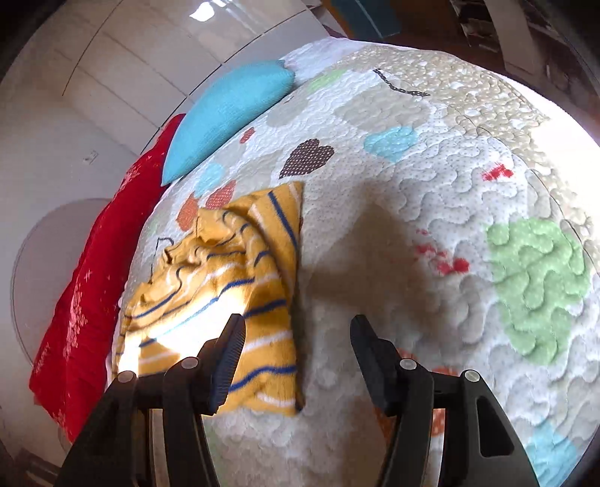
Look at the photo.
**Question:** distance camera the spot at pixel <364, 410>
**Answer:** Roughly 4.3 in.

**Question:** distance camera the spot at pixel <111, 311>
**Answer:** Roughly 19.7 in.

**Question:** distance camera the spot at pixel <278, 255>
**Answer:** Roughly 7.2 in.

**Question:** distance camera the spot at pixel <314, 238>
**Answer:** Roughly 7.6 in.

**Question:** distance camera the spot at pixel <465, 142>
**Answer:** Roughly 5.2 in.

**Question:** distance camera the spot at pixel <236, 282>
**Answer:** Roughly 6.8 in.

